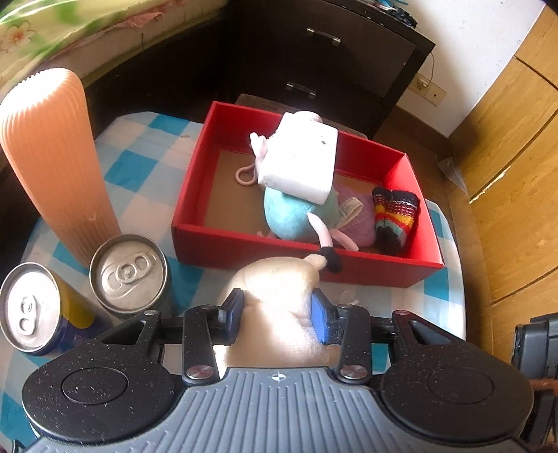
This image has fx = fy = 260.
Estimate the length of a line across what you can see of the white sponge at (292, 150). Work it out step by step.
Real size ~ 6.3 cm
Opposite edges: (266, 142), (334, 164)
Apparent size = sqrt((334 - 266)**2 + (164 - 142)**2) = 71 px
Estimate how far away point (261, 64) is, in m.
0.619
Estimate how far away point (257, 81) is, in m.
0.668
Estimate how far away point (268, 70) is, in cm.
63.3
